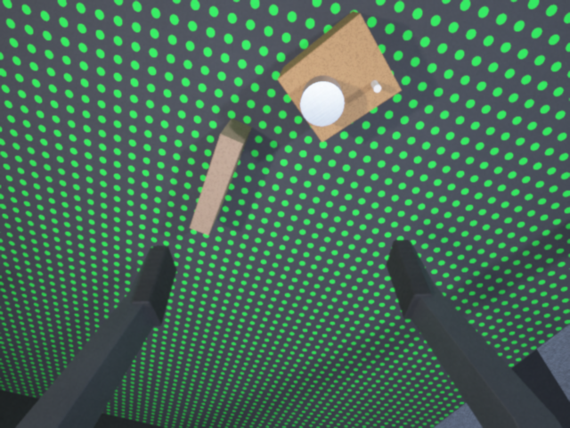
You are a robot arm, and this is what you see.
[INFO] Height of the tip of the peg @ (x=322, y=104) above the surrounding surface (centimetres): 2.4 cm
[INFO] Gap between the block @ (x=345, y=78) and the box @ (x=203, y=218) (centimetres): 6.2 cm
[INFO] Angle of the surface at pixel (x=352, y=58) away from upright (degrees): 90°
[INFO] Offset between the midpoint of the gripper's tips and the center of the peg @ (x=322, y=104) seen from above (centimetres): 4.1 cm
